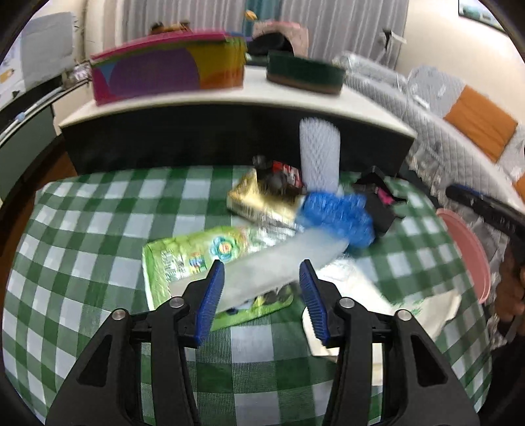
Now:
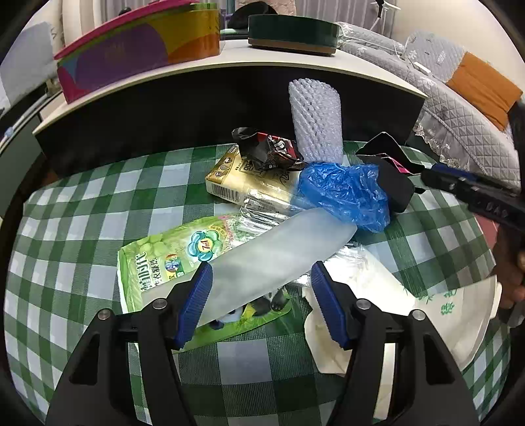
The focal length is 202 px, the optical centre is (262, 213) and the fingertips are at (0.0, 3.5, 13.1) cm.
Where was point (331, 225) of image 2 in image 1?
[329, 240]
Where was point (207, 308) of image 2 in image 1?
[223, 300]
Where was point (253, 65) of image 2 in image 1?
[272, 104]
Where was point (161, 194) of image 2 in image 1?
[184, 203]
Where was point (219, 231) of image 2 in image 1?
[237, 238]
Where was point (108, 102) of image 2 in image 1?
[140, 114]
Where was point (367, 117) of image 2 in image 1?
[362, 152]
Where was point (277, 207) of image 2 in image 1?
[285, 223]
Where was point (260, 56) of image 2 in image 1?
[277, 93]
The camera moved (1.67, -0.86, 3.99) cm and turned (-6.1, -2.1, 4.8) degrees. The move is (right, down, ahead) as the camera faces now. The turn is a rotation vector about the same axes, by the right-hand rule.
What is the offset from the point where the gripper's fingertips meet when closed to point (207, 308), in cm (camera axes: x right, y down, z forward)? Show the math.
In image 1: (223, 300)
Lens distortion: too large to triangulate
Estimated depth ~ 11.4 cm
Right of the camera ~ -3.5 cm
Down from the camera ~ 5.9 cm
From the fingertips = (right, down, depth) - fingertips = (-3.5, 5.9, 11.4) - (0.0, 3.5, 13.1) = (-3.5, 2.4, -1.7) cm
Between the fingers? no
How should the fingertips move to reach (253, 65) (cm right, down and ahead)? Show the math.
In image 1: (272, 104)
Lens distortion: too large to triangulate
Estimated depth ~ 15.6 cm
Right of the camera ~ -0.9 cm
Down from the camera ~ -14.3 cm
From the fingertips = (right, down, depth) - fingertips = (-0.9, -14.3, 15.6) - (0.0, 3.5, 13.1) = (-0.9, -17.8, 2.5) cm
Between the fingers? no
